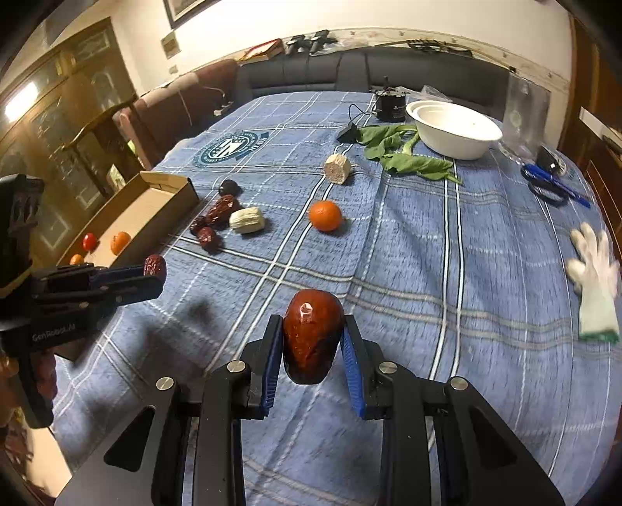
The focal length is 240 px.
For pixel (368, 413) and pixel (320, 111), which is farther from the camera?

pixel (320, 111)

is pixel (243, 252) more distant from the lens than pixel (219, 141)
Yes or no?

no

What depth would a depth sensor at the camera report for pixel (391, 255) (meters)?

approx. 0.193m

